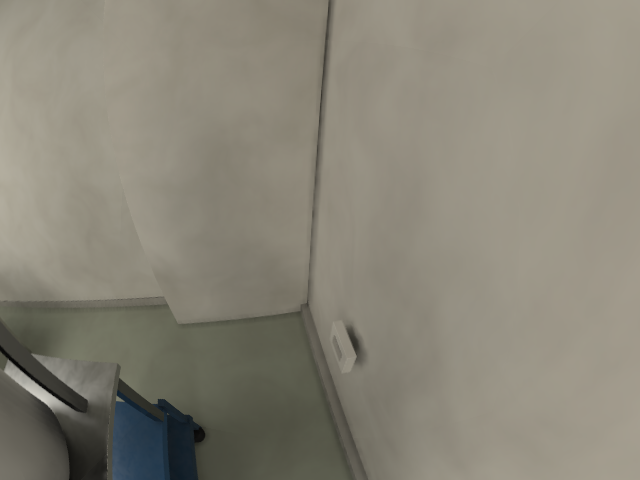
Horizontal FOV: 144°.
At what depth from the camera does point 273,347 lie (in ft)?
5.498

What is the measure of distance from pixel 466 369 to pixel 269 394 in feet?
4.486

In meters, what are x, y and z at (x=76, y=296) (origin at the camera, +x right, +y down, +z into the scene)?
(-2.237, 0.519, 1.528)

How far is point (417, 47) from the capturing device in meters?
0.415

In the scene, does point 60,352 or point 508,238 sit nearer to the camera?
point 508,238

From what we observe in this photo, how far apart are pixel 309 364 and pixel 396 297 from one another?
1.195m

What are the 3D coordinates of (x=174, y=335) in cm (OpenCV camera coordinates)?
(-111.1, 72.9, 162.7)

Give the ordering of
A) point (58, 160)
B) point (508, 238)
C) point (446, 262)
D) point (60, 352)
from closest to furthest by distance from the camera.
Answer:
point (508, 238)
point (446, 262)
point (58, 160)
point (60, 352)

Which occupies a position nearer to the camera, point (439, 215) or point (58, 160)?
point (439, 215)

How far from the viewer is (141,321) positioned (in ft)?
5.451

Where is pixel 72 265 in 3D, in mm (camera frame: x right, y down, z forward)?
(-2021, 208, 1365)

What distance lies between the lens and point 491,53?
256 mm

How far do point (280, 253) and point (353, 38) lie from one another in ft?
4.061

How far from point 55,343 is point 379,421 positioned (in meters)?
2.612

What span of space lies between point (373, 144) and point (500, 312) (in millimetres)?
555

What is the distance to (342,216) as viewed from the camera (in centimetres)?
101.3

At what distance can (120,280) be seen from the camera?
1593 millimetres

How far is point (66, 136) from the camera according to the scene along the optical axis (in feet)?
2.931

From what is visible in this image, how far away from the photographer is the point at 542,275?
25.1 centimetres

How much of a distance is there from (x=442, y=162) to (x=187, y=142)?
1.092 m

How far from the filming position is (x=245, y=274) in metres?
1.596

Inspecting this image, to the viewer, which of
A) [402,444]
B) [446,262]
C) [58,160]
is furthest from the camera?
[58,160]

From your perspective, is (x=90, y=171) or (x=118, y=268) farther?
(x=118, y=268)
